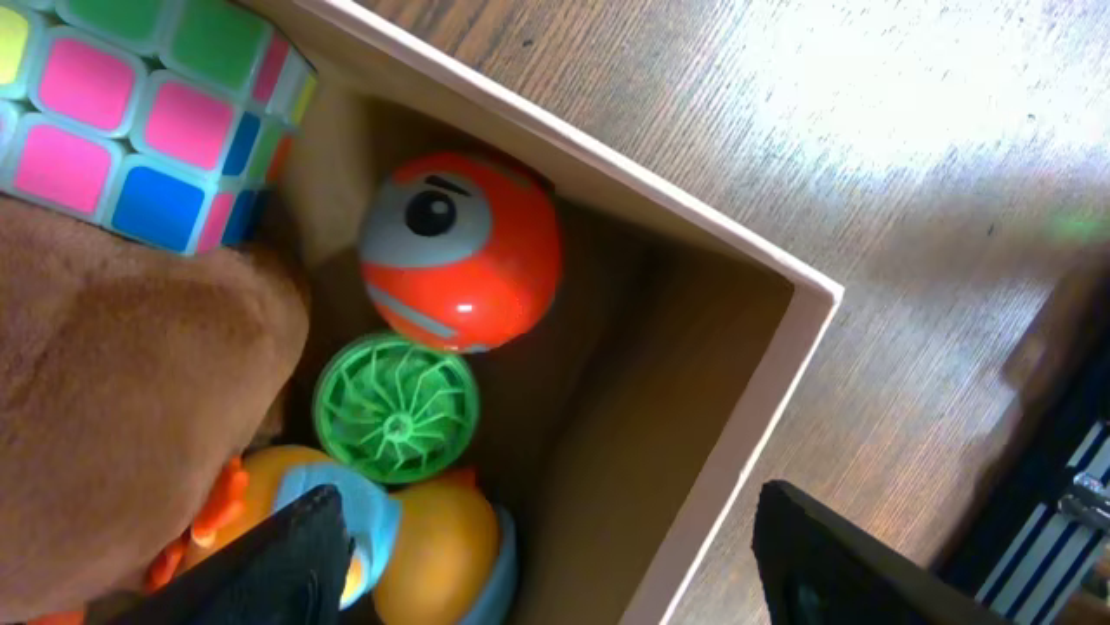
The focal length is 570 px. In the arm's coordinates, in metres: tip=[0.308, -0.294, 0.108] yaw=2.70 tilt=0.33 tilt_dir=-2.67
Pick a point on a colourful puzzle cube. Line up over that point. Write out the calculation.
Colourful puzzle cube: at (59, 167)
Spot straight below the gripper: (491, 348)
Gap right in the picture ~ -0.091 m
Gap up in the picture ~ 0.057 m
Picture right, in the arm's axes = (cos(yaw), sin(yaw)) = (cos(2.70), sin(2.70)) = (-0.904, 0.427)
Picture up, in the arm's axes = (-sin(yaw), cos(yaw)) = (-0.427, -0.904)
Move = gap right * picture right + gap up * picture up = -0.091 * (-0.904, 0.427) + 0.057 * (-0.427, -0.904) = (0.058, -0.090) m
Goal = tip + move = (0.308, -0.294) + (0.058, -0.090) = (0.366, -0.384) m
Length of the move = sqrt(0.058**2 + (-0.090)**2) = 0.107 m
Lined up already (within 0.02 m)? 0.107 >= 0.02, so no
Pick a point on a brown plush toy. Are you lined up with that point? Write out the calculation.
Brown plush toy: at (151, 337)
Spot straight below the gripper: (491, 348)
Gap right in the picture ~ -0.075 m
Gap up in the picture ~ 0.023 m
Picture right, in the arm's axes = (cos(yaw), sin(yaw)) = (cos(2.70), sin(2.70)) = (-0.904, 0.427)
Picture up, in the arm's axes = (-sin(yaw), cos(yaw)) = (-0.427, -0.904)
Move = gap right * picture right + gap up * picture up = -0.075 * (-0.904, 0.427) + 0.023 * (-0.427, -0.904) = (0.058, -0.053) m
Goal = tip + move = (0.308, -0.294) + (0.058, -0.053) = (0.366, -0.347) m
Length of the move = sqrt(0.058**2 + (-0.053)**2) = 0.079 m
Lined up (within 0.02 m)? 0.079 >= 0.02, so no
